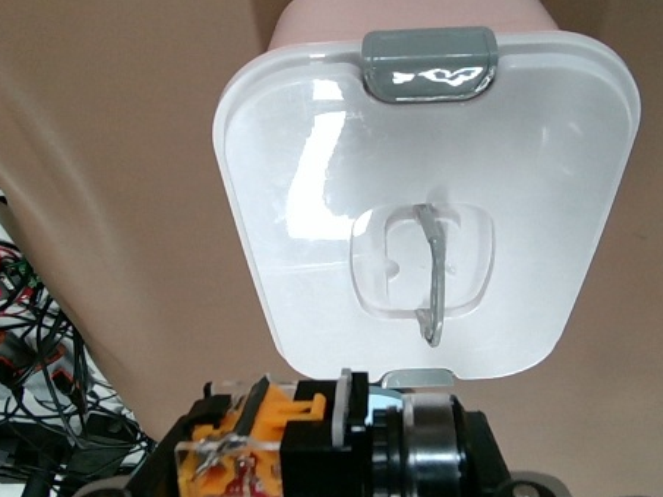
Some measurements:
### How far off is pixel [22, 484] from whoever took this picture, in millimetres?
1105

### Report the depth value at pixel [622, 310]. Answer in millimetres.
686

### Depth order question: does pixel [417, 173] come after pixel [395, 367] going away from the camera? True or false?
False

